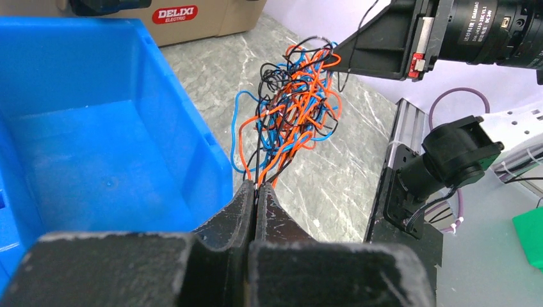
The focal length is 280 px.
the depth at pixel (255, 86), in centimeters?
49.1 centimeters
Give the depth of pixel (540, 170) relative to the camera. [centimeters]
64.3 centimeters
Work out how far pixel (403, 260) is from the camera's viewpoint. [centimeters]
3.3 centimeters
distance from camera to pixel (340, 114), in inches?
22.0 inches
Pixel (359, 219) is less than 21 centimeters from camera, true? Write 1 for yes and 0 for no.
0
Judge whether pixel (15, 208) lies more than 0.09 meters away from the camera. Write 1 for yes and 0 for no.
1
